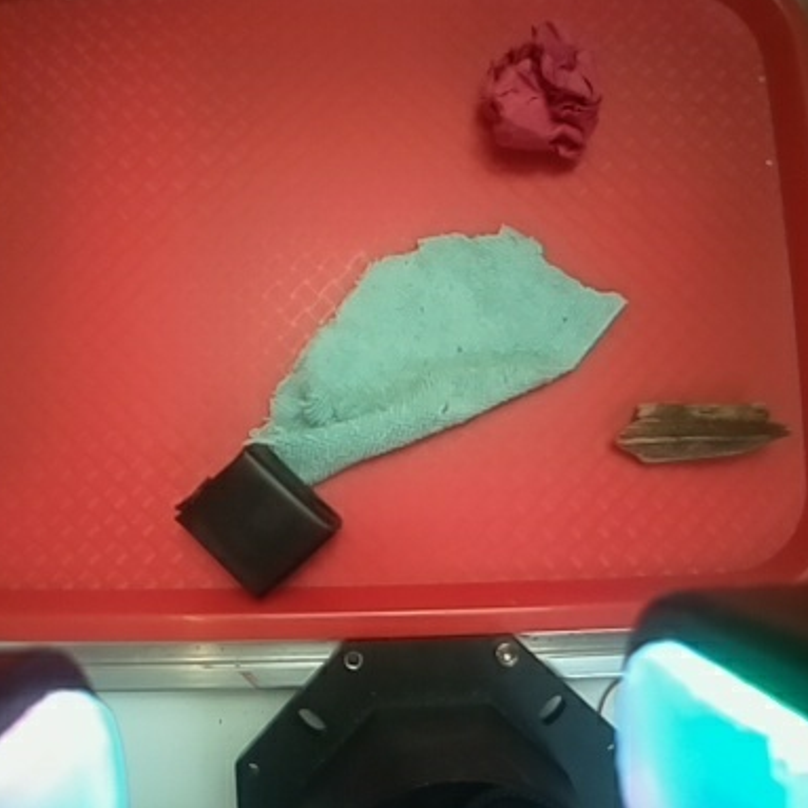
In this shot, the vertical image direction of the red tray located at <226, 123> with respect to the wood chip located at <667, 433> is up.
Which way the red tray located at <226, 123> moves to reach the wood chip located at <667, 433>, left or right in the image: right.
